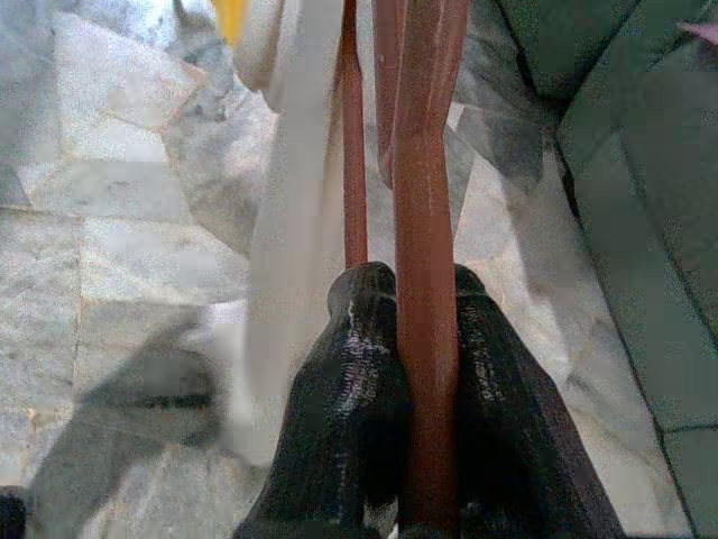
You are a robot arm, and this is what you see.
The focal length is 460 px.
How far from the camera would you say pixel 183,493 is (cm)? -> 61.2 centimeters
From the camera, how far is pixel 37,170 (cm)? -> 77.1 centimeters
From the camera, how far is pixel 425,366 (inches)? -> 2.5 inches
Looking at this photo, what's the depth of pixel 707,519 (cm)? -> 76.5 centimeters
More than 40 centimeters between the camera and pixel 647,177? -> yes
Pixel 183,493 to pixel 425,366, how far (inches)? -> 26.5 inches
